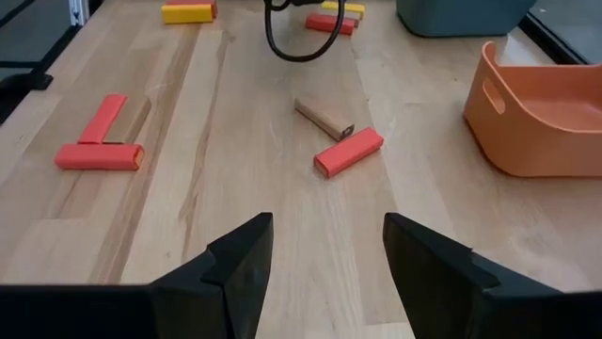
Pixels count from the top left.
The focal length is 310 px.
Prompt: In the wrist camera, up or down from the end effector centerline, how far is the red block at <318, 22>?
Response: 108 millimetres up

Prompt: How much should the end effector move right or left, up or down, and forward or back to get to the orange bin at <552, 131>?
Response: 191 millimetres to the right, 0 millimetres up, 144 millimetres forward

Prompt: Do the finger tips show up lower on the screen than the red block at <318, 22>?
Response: yes

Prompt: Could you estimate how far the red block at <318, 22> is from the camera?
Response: 478 millimetres

